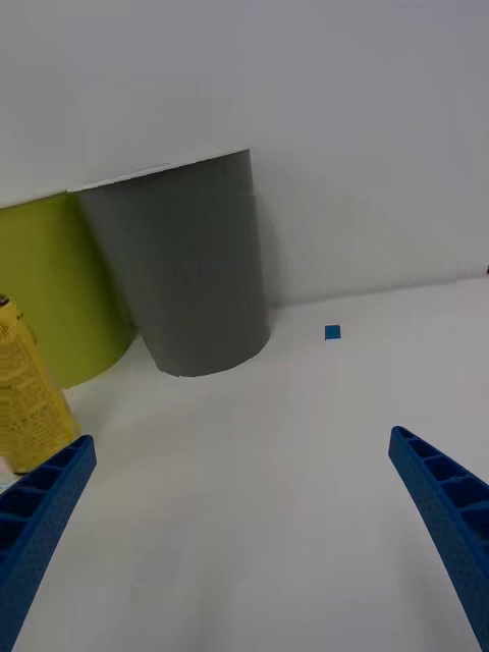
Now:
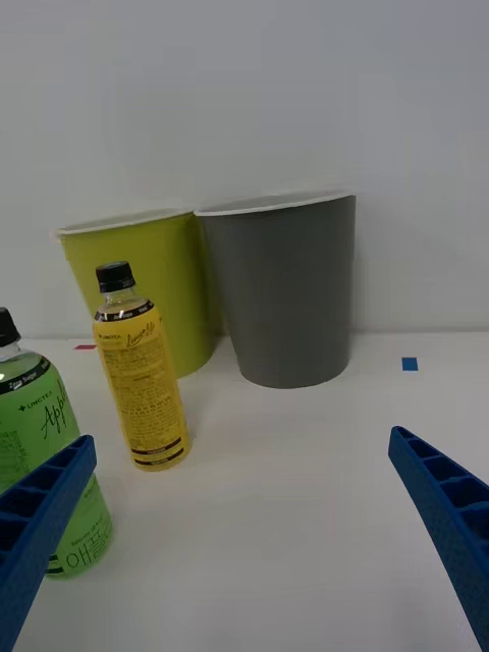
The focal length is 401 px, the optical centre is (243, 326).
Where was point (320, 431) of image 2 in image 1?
[234, 419]
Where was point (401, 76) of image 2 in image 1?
[287, 16]
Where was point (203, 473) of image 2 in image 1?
[100, 487]
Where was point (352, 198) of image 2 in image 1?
[246, 152]
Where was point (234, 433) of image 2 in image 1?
[140, 435]
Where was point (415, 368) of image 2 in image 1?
[337, 336]
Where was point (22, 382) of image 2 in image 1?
out of view
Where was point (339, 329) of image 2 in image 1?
[251, 304]
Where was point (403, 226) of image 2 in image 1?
[312, 185]
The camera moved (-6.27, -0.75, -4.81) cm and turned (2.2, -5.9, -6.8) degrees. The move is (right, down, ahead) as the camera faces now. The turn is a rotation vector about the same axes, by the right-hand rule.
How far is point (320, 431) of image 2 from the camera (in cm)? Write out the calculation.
In image 1: (234, 419)
Lens distortion: small
Without the rotation = (234, 419) rotated by (-2.2, 5.9, 6.8) degrees = (263, 436)
Parallax in x = 263 - 320 = -57 px
Pixels from centre = 263 - 243 = 20 px
Depth = (focal length * move right - pixels from centre * move ahead) / parallax = (401 * (-6.27) - 20 * (-4.81)) / (-57) = (-2514.27 - (-96.2)) / (-57) = -2418.07 / (-57) = 42.4 cm
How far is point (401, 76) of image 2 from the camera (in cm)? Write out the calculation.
In image 1: (287, 16)
Lens distortion: too large to triangulate
Depth ≈ 49.5 cm
